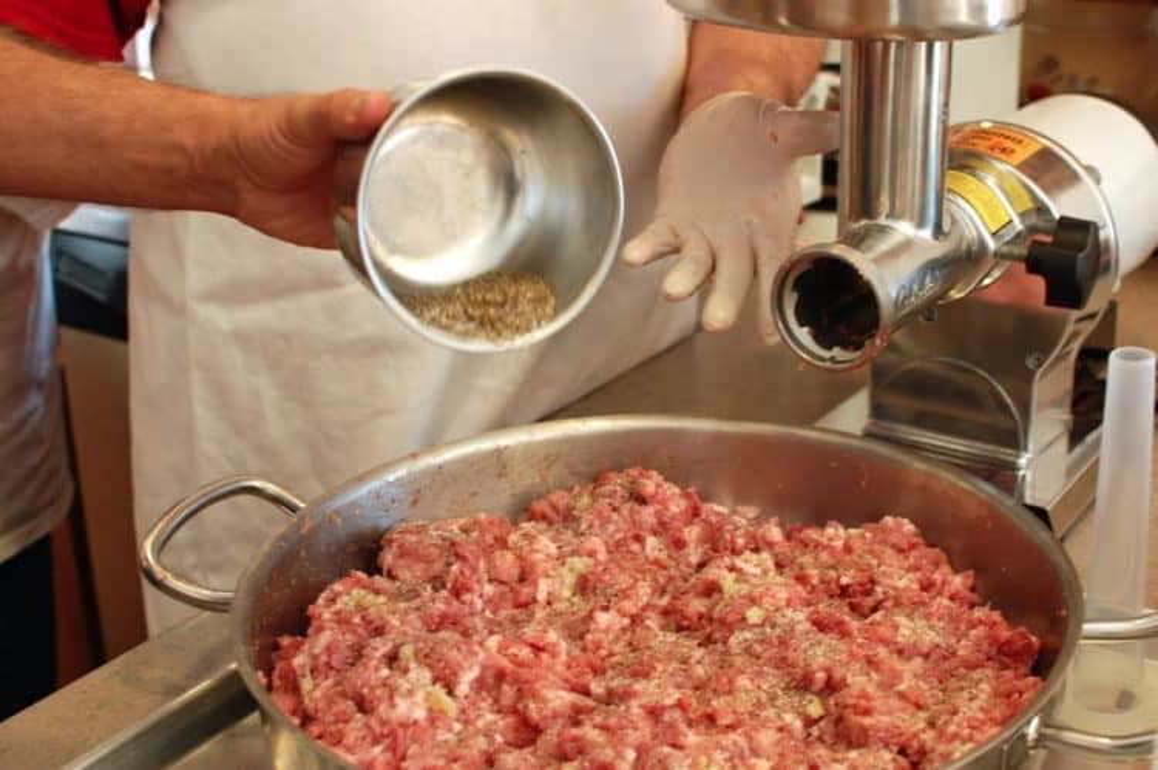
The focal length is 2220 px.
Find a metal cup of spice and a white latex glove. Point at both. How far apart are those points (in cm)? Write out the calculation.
Metal cup of spice: pixel (484, 209), depth: about 111.6 cm
White latex glove: pixel (731, 201), depth: about 122.6 cm
Offset in the image plane: about 13.2 cm
Depth offset = 122.6 - 111.6 = 11.0 cm
Distance = sqrt(offset in the image plane^2 + depth offset^2) = sqrt(13.2^2 + 11.0^2) = 17.2 cm
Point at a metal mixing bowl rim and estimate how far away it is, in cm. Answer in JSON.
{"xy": [595, 273], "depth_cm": 109.4}
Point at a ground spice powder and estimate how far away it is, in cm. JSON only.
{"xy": [488, 306], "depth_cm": 109.6}
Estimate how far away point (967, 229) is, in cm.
107.8
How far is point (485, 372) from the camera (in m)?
1.377
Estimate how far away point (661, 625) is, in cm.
108.0
